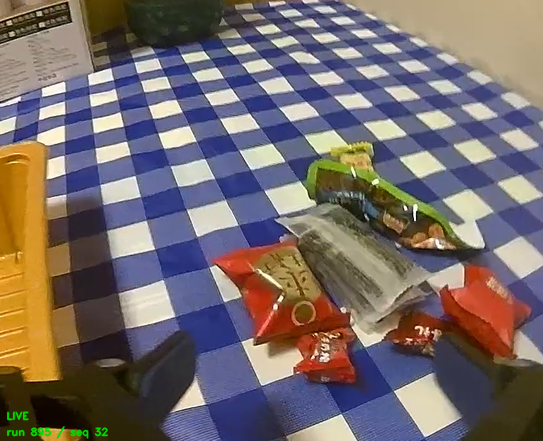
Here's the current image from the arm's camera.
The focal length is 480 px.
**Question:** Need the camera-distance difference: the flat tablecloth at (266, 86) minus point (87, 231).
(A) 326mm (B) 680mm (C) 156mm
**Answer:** (C)

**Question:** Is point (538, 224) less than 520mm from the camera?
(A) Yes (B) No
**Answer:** (A)

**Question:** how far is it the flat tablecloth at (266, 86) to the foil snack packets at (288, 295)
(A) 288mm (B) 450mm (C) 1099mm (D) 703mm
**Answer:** (A)

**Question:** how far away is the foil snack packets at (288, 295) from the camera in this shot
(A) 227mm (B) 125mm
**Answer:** (A)

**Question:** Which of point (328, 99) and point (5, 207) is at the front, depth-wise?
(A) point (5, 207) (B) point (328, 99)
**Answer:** (A)

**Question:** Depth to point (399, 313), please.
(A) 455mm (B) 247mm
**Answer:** (B)

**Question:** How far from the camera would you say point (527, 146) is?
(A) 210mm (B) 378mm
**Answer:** (B)

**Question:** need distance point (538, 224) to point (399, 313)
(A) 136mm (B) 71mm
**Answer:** (A)

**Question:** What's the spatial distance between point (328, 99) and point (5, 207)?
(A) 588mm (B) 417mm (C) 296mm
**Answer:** (C)

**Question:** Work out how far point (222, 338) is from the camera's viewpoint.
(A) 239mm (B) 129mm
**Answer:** (A)

